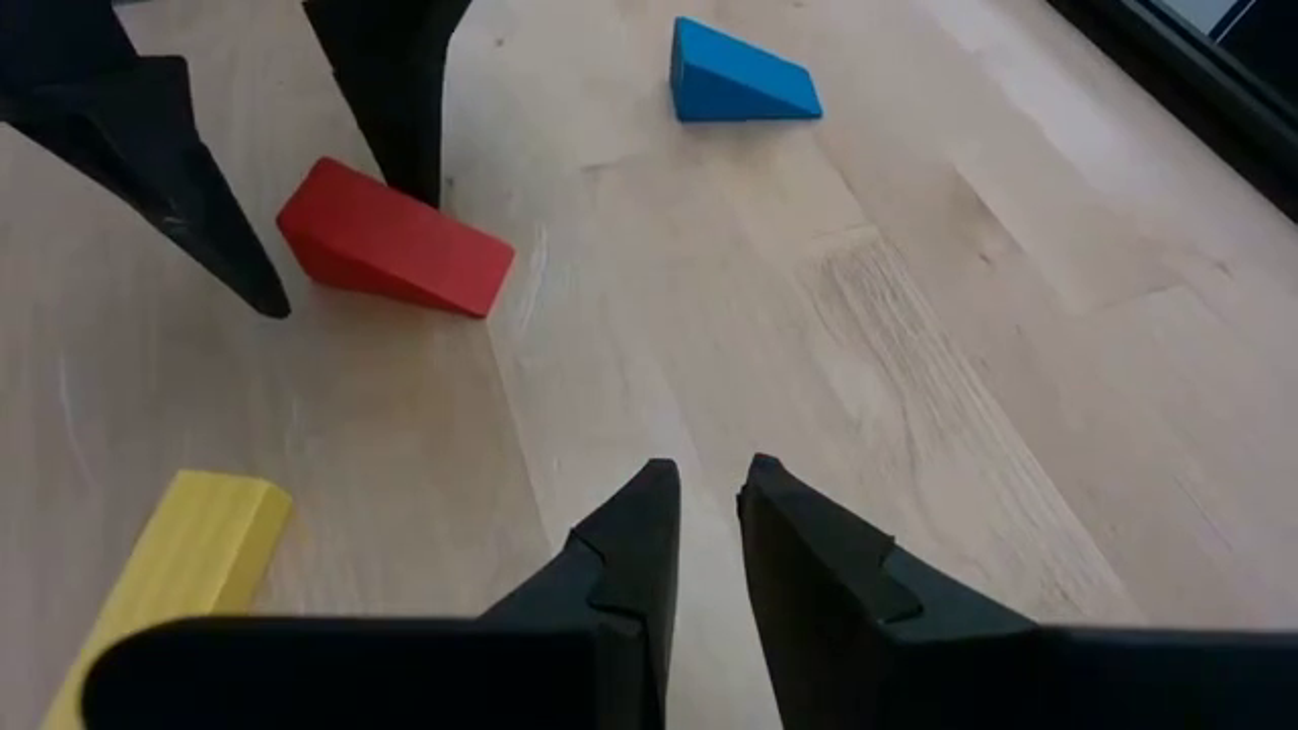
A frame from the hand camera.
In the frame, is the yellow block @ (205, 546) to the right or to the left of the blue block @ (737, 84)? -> left
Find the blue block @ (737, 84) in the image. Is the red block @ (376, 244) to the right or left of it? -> left
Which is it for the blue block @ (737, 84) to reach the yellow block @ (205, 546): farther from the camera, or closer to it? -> closer
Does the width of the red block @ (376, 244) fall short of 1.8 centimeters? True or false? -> False.
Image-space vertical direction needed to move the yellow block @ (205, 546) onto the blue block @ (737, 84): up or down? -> up
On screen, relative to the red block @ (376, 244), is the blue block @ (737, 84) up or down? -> up
